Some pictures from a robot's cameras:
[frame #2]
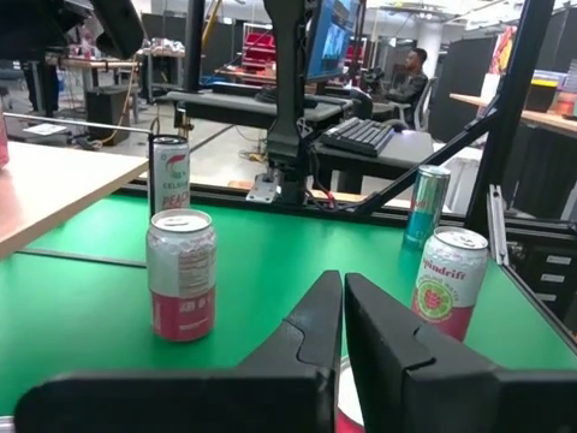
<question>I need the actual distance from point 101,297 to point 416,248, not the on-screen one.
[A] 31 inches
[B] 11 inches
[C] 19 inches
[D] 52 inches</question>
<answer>C</answer>
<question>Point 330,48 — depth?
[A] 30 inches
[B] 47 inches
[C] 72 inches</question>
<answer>B</answer>
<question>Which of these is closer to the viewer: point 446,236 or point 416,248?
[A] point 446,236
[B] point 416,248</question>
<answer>A</answer>
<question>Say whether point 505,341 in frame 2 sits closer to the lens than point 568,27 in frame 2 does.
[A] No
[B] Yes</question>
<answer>B</answer>
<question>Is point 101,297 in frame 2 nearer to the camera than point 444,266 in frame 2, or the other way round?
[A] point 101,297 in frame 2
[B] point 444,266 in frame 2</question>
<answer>B</answer>
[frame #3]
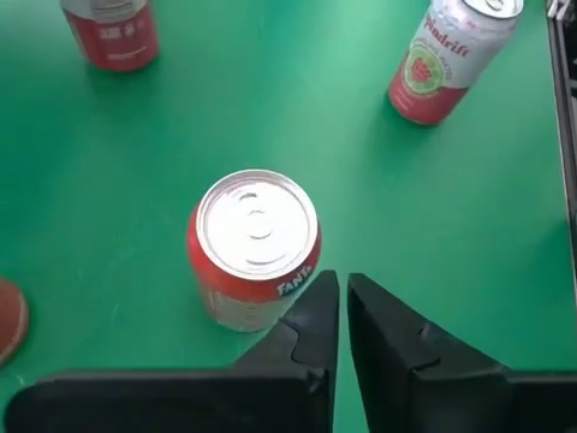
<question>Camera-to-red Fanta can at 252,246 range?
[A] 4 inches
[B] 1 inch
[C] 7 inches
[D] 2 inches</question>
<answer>C</answer>
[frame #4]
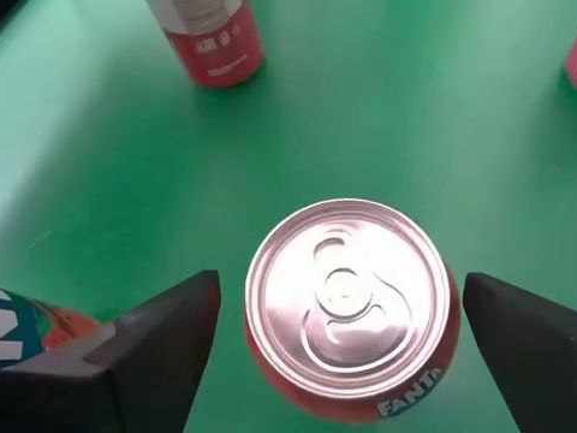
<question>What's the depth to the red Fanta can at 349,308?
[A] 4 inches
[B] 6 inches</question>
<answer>A</answer>
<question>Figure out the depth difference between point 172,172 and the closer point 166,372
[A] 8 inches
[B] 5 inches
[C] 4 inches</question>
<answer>A</answer>
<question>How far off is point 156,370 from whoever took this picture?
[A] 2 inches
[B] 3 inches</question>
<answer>B</answer>
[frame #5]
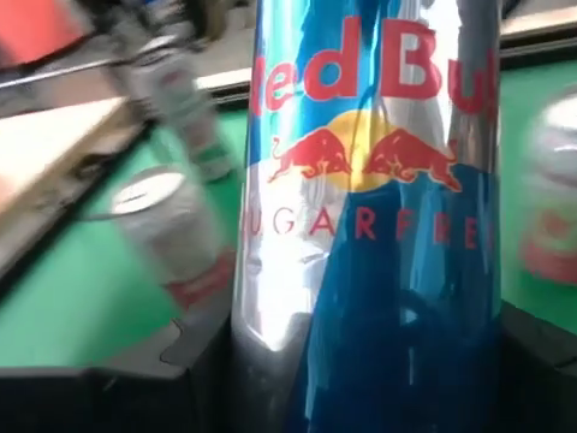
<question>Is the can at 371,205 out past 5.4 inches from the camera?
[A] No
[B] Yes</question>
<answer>A</answer>
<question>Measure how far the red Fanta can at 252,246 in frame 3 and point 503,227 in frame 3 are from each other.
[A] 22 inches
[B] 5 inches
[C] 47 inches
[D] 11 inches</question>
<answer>D</answer>
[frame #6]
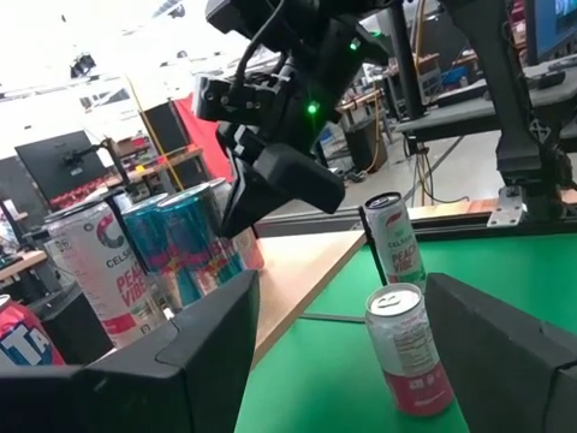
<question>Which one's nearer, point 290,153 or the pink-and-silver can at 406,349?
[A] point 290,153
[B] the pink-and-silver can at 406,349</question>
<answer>A</answer>
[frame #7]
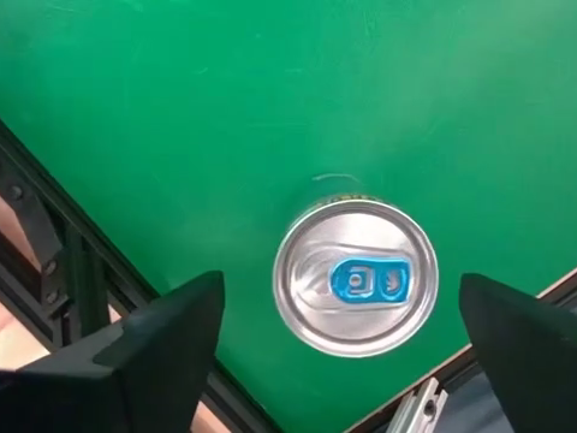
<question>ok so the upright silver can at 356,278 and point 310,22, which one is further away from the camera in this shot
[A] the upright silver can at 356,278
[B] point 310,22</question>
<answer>B</answer>
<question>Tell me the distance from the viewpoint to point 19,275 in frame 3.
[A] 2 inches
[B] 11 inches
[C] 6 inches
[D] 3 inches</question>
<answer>B</answer>
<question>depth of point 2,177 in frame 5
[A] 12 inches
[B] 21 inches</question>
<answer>A</answer>
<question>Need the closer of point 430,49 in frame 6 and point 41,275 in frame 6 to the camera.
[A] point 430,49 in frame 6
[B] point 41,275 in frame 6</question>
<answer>B</answer>
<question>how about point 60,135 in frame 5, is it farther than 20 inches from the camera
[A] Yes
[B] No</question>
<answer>B</answer>
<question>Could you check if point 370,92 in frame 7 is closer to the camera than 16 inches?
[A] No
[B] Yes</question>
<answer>B</answer>
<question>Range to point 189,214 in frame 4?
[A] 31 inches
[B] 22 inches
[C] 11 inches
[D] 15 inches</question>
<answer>C</answer>
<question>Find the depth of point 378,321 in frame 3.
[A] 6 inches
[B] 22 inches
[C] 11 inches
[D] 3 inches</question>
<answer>D</answer>
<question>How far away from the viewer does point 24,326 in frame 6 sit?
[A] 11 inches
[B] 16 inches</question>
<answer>A</answer>
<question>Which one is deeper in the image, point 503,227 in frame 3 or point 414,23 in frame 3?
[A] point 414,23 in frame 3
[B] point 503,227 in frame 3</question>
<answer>A</answer>
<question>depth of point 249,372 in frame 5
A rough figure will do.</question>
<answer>3 inches</answer>
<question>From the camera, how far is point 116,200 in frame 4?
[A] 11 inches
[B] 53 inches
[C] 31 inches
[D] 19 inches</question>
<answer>A</answer>
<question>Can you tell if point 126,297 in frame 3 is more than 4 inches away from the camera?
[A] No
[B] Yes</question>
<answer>B</answer>
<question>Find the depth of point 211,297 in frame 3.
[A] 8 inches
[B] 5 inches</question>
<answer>A</answer>
